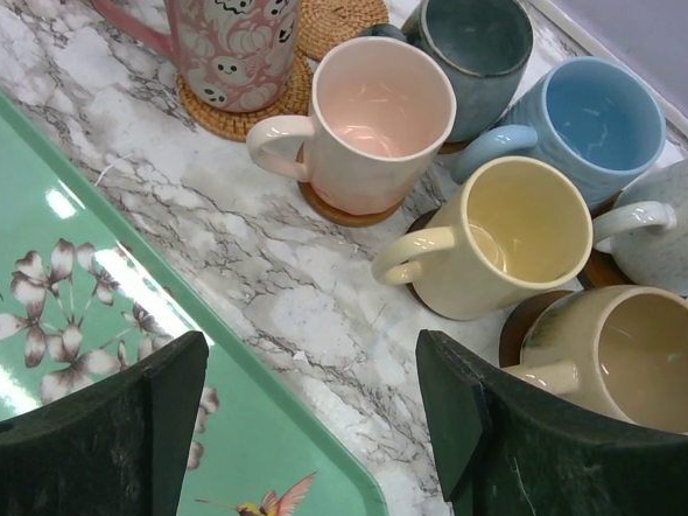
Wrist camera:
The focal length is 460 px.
the pink mug seen at (230, 47) forward separation from the gripper tips along the gripper's pointing direction	21.5 cm
distance from fingertips to the tan cup seen at (510, 238)	22.8 cm
fingertips → the floral tray seen at (69, 298)	22.5 cm
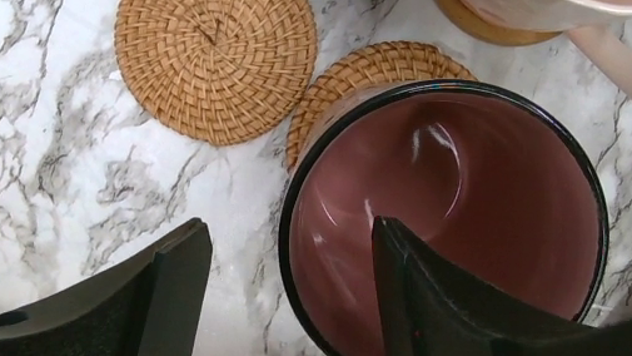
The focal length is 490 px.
the woven coaster seen at (215, 35) forward separation from the gripper tips along the gripper's pointing direction	12.1 cm
distance from fingertips to the glossy dark red ceramic mug seen at (457, 167)	10.3 cm
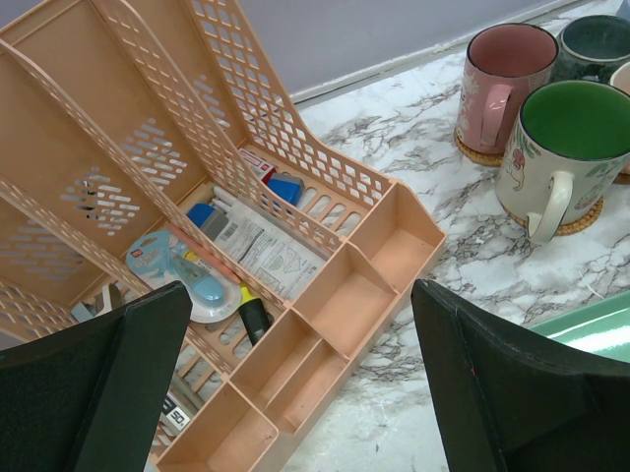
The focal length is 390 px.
the brown coaster seen at (486, 159) forward separation from the gripper tips along the gripper's pointing direction	29.7 cm
distance from fingertips to the woven coaster seen at (589, 218)	40.1 cm
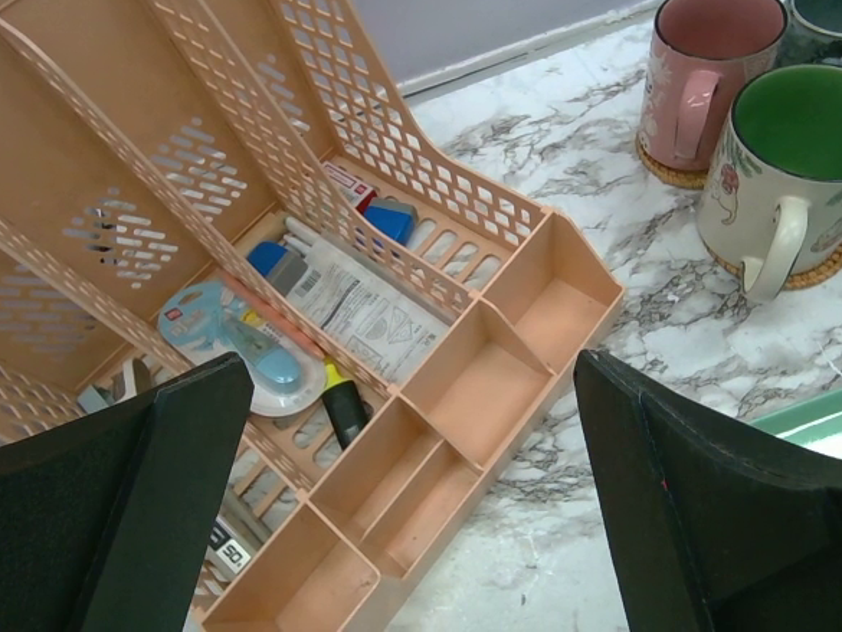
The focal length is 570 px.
the brown coaster seen at (674, 177) forward separation from the gripper tips along the gripper's pointing direction	30.0 cm
distance from fingertips to the pink mug seen at (718, 30)	41.1 cm
